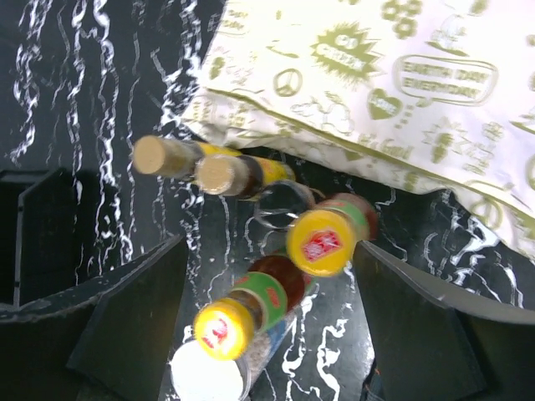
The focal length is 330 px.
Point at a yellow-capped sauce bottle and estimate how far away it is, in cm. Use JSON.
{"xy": [156, 154], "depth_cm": 23.5}
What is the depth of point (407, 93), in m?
0.28
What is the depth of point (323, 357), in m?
0.35
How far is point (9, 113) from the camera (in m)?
0.50
